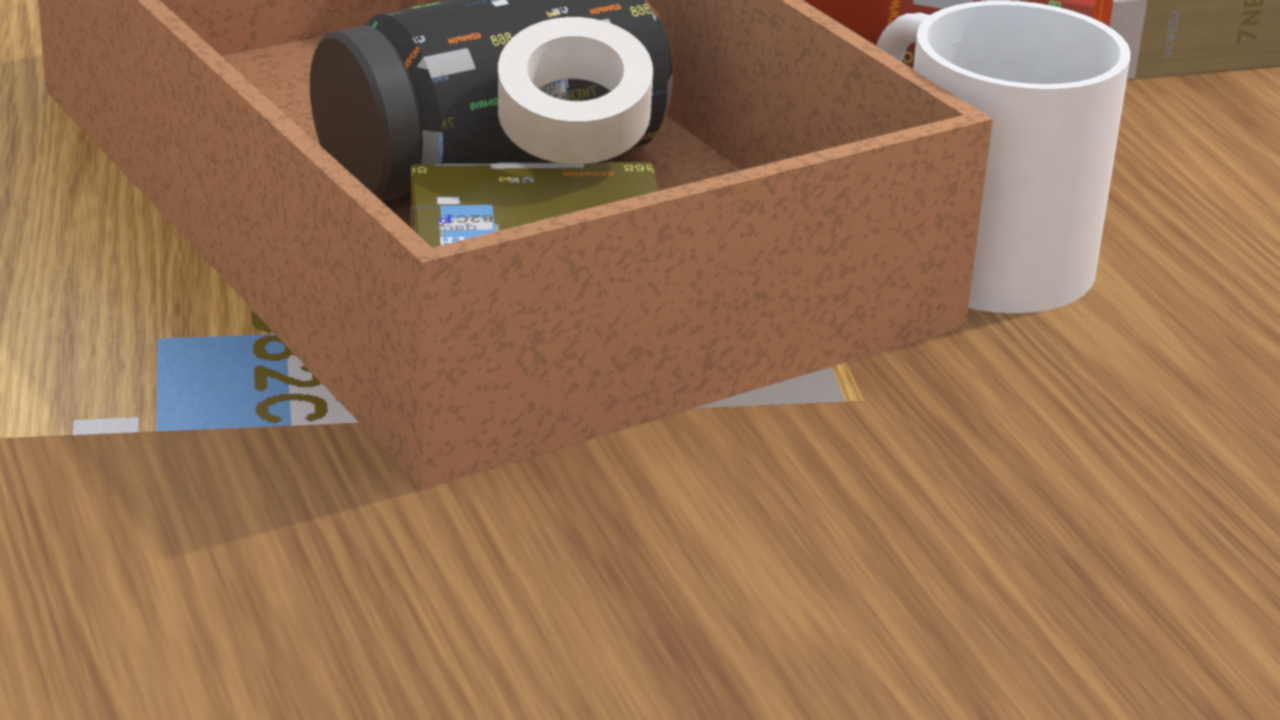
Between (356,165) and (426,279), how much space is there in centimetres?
17.2

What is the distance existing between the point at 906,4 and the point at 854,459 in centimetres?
20.4

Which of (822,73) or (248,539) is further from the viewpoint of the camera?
(822,73)

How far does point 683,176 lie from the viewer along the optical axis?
2.961ft

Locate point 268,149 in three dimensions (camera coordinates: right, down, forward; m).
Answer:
(-0.113, -0.064, 0.769)

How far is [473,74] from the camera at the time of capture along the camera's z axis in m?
0.845

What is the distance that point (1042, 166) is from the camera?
808 mm

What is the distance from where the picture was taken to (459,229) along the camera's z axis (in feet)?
2.629

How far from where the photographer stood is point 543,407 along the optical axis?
742 millimetres

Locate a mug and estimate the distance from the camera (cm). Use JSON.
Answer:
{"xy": [1030, 138], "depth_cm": 80.2}

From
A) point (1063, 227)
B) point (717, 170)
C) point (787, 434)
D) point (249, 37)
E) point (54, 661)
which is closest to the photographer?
point (54, 661)

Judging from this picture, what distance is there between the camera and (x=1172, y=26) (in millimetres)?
991

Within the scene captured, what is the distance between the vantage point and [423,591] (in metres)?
0.690

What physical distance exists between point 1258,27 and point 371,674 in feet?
1.684

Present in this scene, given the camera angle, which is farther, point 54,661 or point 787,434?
point 787,434

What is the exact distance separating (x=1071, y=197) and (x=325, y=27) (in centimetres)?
32.4

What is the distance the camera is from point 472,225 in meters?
0.804

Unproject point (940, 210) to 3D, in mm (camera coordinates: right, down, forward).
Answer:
(94, -47, 794)
